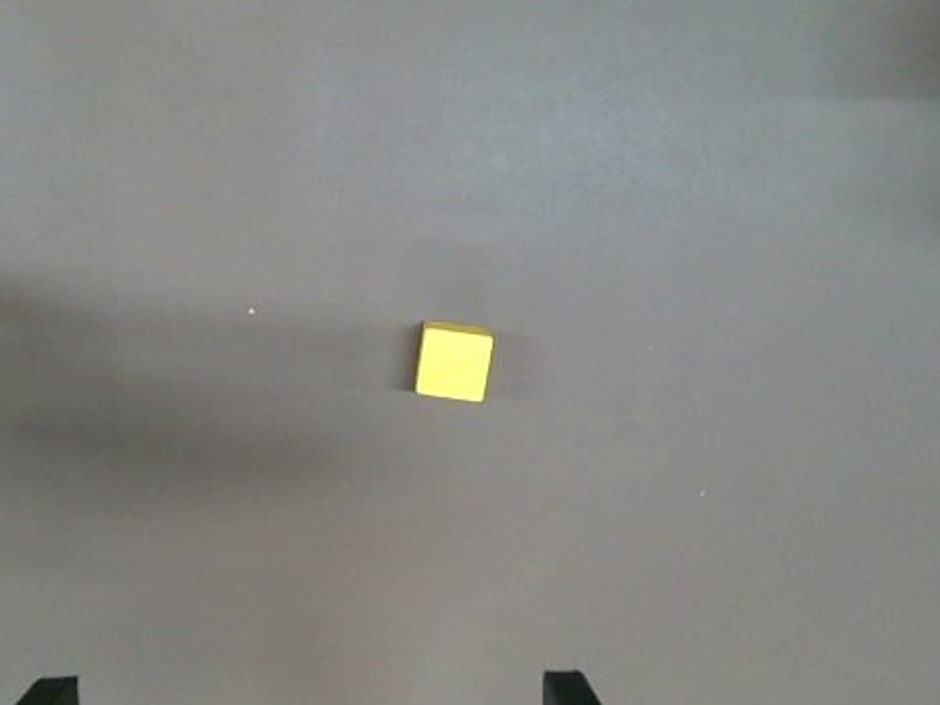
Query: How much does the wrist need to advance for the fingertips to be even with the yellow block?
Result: It's 414 mm.
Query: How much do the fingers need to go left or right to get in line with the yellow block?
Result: About 81 mm to the right, I think.
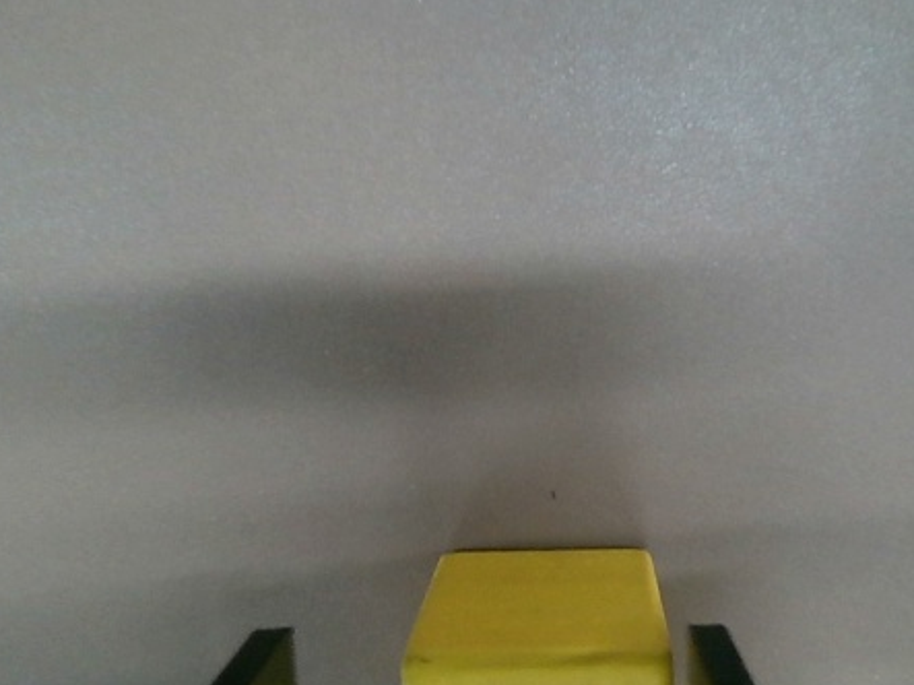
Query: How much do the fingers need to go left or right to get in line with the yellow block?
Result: About 9 mm to the right, I think.
